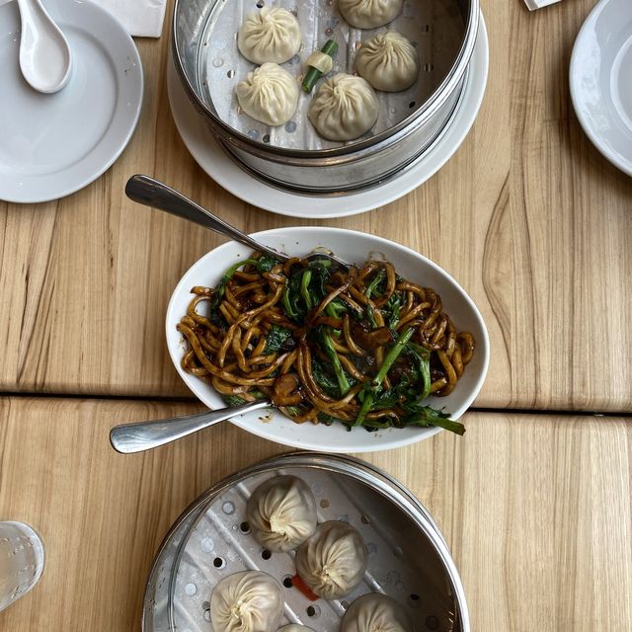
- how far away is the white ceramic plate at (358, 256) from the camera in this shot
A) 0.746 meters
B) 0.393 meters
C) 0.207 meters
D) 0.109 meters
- A
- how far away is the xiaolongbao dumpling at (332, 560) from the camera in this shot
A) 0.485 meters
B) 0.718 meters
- B
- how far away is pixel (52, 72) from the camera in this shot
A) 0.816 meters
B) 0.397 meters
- A
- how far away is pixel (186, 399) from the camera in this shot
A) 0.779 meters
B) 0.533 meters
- A
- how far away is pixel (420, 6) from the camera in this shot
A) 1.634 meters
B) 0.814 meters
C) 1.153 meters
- B
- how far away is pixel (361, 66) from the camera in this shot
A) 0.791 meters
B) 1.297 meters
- A
